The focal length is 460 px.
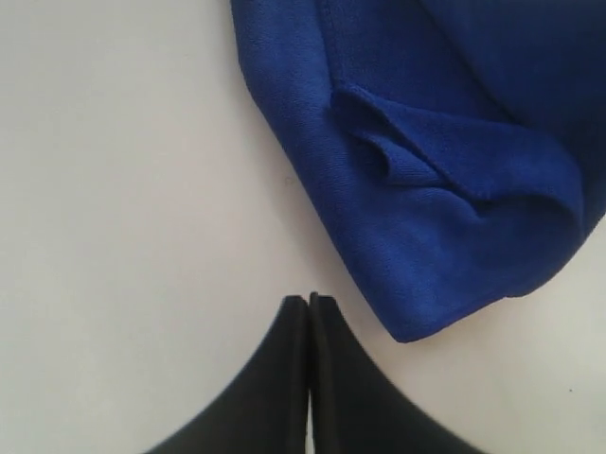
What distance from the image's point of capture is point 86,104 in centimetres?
22.8

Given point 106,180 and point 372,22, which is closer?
point 106,180

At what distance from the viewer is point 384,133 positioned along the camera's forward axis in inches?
10.28

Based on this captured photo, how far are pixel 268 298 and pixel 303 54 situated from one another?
0.136 meters

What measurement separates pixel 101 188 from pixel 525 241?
0.780 ft

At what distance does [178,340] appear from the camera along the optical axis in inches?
8.64

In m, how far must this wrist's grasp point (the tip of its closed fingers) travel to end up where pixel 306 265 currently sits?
0.131

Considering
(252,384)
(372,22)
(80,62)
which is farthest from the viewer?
(372,22)

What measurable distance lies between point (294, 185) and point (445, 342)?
12.6 cm

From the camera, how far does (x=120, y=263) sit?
21.8cm

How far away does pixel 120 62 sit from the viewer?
0.237 metres

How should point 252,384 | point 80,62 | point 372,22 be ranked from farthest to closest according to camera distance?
point 372,22
point 80,62
point 252,384

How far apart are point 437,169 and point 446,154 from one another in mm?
12

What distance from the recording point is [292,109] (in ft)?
0.827

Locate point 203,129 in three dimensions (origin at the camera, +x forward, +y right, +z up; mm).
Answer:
(246, -52, 41)

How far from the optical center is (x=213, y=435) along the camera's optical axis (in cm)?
6.3

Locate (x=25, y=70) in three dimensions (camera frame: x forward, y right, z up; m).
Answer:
(0.222, -0.130, 0.064)

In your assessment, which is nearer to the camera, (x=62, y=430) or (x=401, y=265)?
(x=62, y=430)

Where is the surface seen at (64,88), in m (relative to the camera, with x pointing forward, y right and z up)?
(0.226, -0.114, 0.057)

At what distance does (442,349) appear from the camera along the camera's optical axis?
269 millimetres

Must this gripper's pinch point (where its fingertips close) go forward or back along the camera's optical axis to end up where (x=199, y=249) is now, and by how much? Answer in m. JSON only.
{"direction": "forward", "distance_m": 0.113}

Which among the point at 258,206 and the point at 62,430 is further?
the point at 258,206

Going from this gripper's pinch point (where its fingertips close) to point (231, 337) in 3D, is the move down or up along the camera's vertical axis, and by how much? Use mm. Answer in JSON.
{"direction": "down", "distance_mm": 32}

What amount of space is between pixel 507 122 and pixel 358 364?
0.866ft

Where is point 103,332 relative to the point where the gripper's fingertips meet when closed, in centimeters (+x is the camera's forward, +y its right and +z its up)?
(9.0, -9.0, -2.5)

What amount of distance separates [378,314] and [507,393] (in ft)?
0.321

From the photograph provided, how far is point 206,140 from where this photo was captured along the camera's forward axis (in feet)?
0.807
